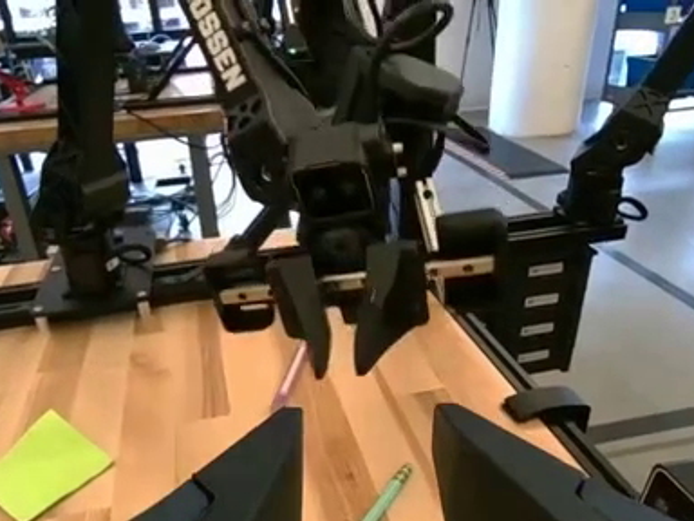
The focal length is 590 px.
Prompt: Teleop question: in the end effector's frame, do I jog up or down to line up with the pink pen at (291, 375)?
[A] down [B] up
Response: A

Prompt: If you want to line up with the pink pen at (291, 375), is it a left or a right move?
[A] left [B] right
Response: A

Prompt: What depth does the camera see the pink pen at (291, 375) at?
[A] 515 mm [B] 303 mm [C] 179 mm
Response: A

